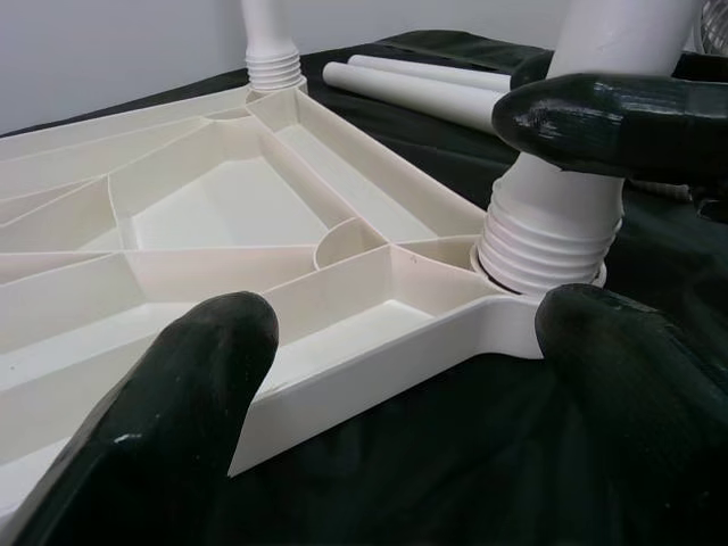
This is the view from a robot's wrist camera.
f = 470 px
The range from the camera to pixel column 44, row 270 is 187 mm.
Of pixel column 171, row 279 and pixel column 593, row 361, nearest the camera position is pixel column 593, row 361.
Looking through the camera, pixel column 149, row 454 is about 57 mm away.
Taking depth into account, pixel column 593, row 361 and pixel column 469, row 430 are 84 mm apart.
